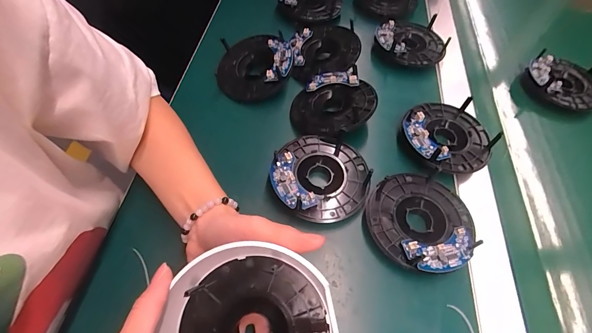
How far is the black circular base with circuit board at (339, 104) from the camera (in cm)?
37.1
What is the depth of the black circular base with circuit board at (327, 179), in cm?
31.9
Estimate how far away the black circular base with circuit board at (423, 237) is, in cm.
29.9
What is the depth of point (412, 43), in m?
0.435
